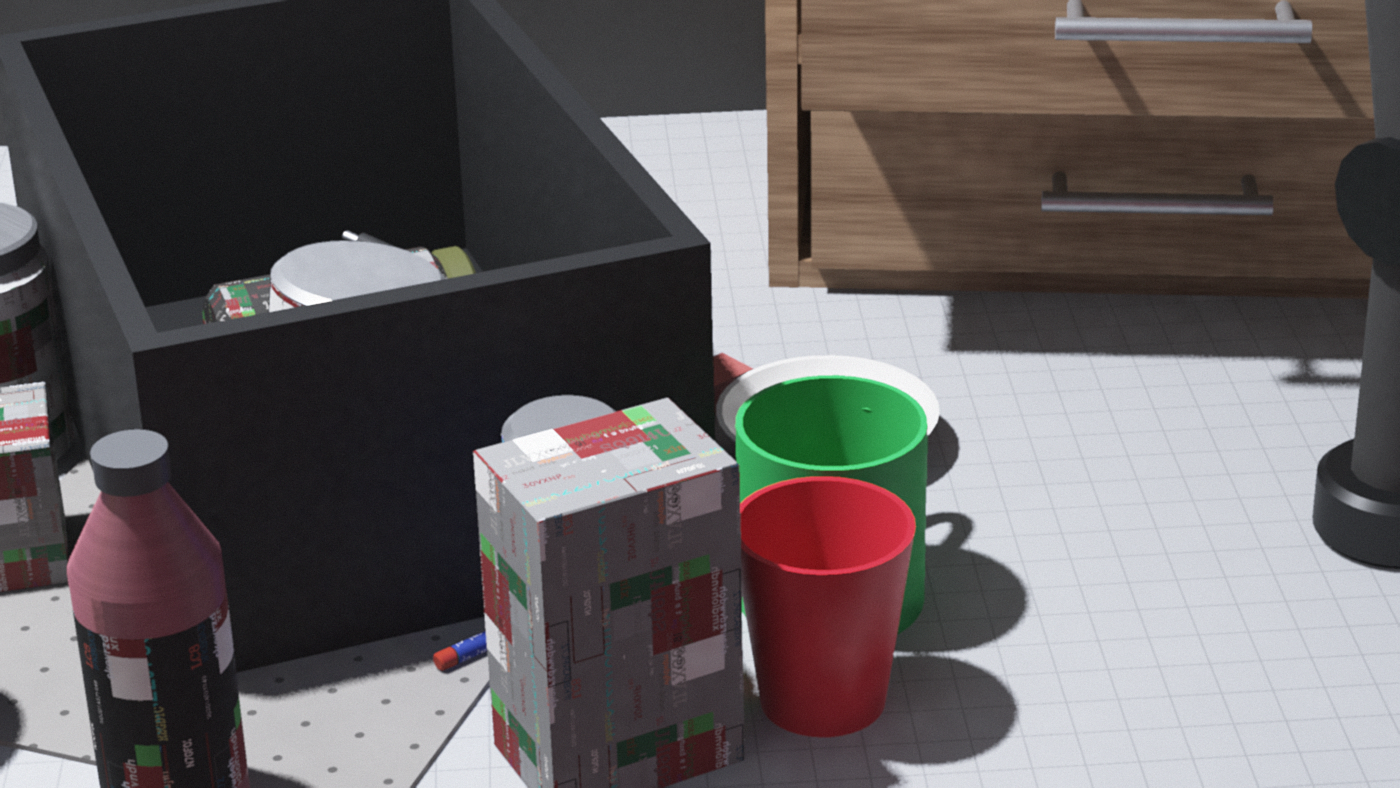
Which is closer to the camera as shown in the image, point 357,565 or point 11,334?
point 357,565

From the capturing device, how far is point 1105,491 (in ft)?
4.67

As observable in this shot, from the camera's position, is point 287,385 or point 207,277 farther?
point 207,277

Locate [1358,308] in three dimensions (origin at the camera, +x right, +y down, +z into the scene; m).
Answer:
(0.363, -0.047, 1.585)

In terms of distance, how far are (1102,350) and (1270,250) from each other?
0.11m

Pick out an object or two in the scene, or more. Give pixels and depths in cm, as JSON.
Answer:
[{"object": "cup", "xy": [824, 614], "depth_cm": 120.6}]

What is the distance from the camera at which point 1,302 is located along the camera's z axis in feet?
4.59

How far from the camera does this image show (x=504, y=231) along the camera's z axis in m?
1.57

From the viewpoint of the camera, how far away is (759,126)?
71.52 inches

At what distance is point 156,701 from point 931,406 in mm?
467

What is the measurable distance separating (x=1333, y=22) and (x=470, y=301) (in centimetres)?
46.1

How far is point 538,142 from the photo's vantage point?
4.825 ft

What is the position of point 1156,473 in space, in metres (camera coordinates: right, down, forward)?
(0.228, 0.040, 1.436)

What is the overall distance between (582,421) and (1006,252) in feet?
1.50

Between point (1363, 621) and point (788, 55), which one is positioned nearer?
point (1363, 621)

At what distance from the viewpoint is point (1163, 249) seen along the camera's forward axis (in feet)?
5.17

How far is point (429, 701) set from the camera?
1273mm

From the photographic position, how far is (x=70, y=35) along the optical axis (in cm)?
151.7
